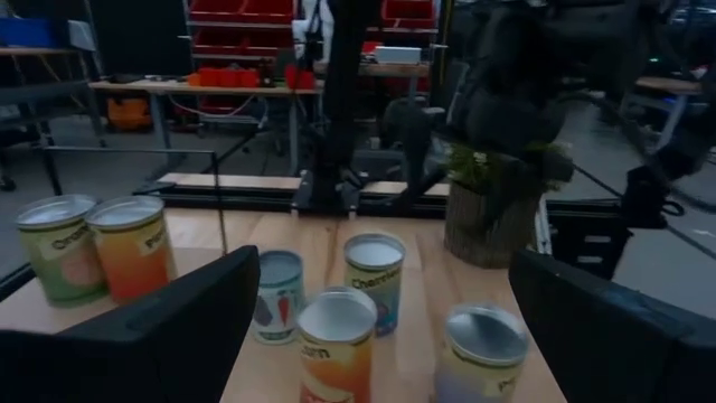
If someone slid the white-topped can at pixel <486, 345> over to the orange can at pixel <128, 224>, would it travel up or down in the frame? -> up
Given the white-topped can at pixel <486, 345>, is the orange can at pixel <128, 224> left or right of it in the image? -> left
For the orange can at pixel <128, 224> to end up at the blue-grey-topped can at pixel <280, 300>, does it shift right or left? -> right
